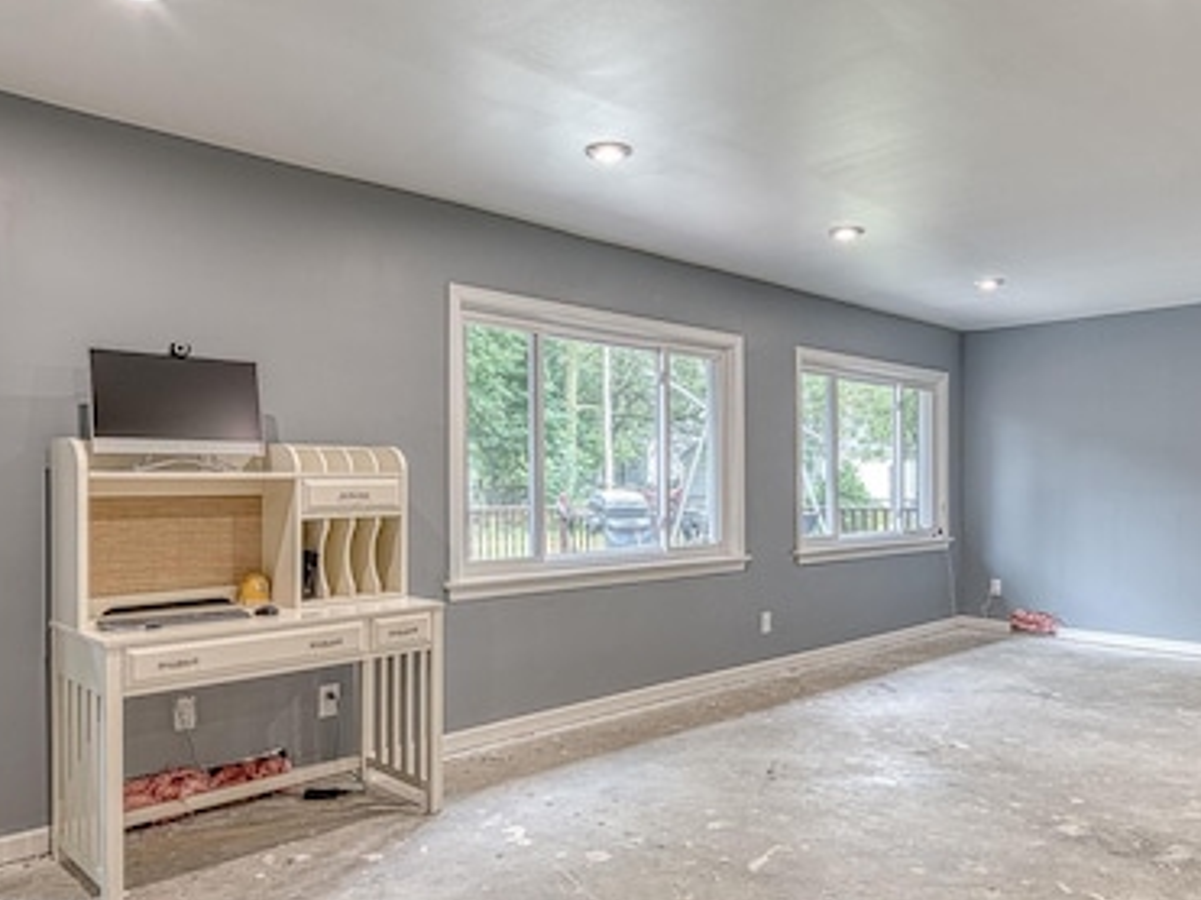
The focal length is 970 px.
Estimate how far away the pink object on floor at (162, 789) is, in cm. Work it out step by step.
Endpoints: (123, 797), (210, 776)
Actual size ~ 31.2 cm
Size in pixels = sqrt((210 - 123)**2 + (797 - 776)**2) = 89 px
Distance from the camera = focal length * actual size / size in pixels = 970 * 31.2 / 89 = 340.0 cm
